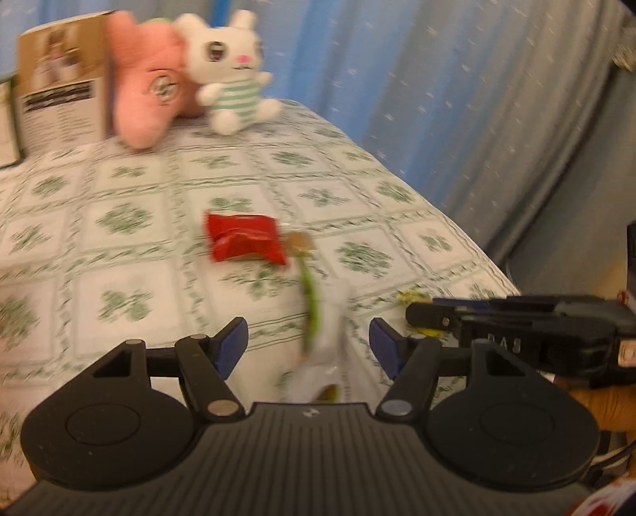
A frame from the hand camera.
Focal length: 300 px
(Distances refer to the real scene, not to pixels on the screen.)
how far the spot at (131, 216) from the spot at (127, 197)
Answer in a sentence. My estimate is 3 cm.
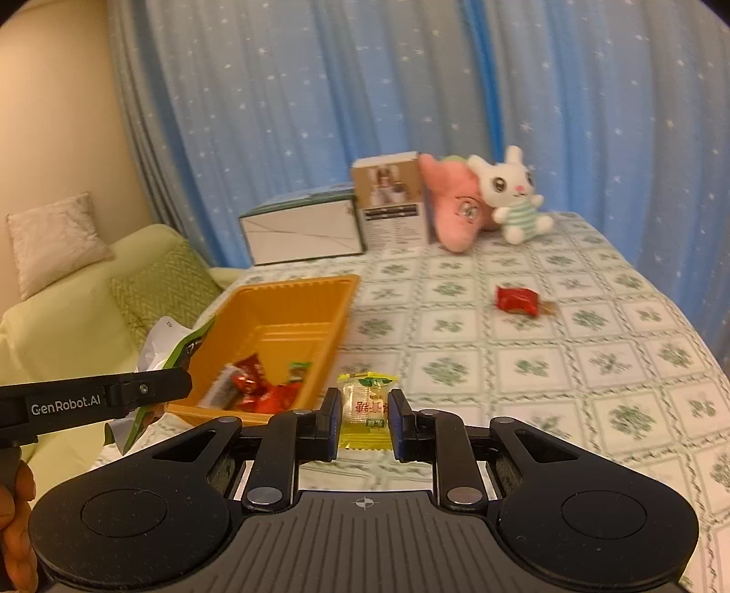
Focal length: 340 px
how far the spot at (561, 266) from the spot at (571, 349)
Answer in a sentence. My estimate is 22 cm.
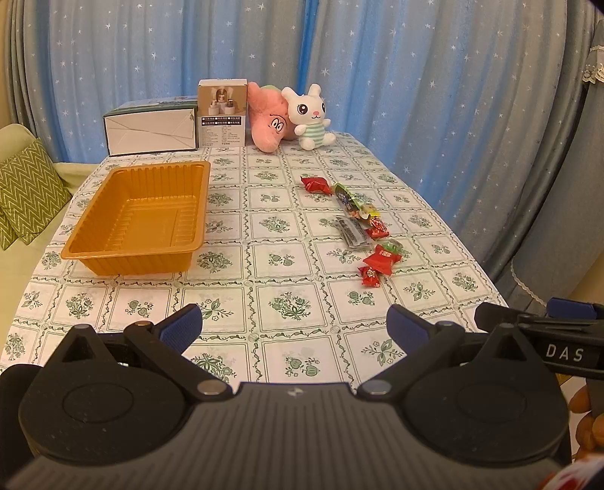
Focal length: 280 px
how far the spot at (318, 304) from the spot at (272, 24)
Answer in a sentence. My estimate is 86 cm.
